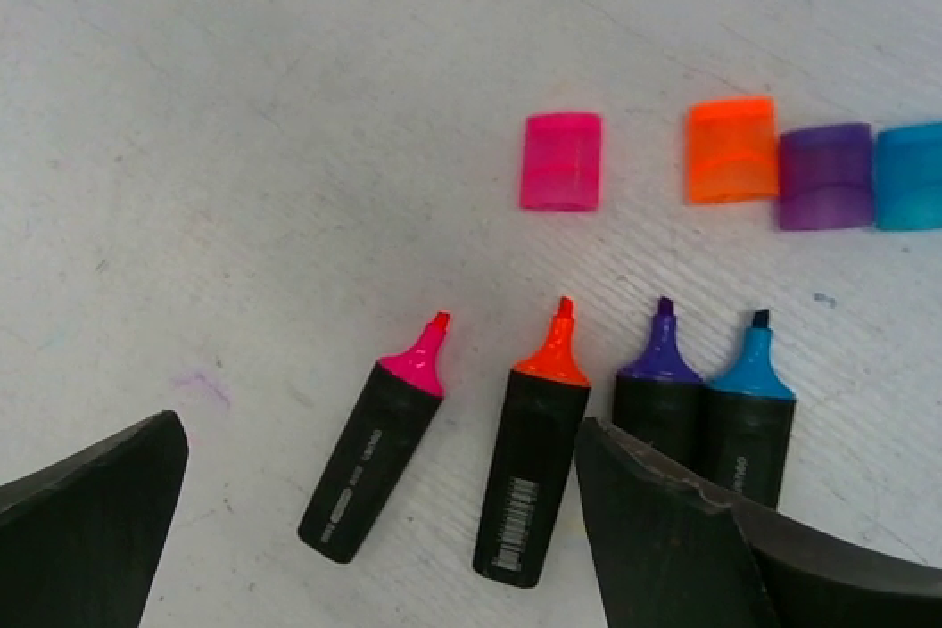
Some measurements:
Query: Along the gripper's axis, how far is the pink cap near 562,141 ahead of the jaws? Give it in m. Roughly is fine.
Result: roughly 0.12 m
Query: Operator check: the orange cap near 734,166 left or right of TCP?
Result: right
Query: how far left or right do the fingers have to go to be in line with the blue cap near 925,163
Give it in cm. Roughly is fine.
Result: right by 16 cm
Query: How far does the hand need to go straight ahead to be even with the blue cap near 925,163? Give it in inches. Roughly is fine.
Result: roughly 4 in
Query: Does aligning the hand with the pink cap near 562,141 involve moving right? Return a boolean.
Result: true
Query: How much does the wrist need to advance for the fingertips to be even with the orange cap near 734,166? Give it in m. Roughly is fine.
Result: roughly 0.10 m
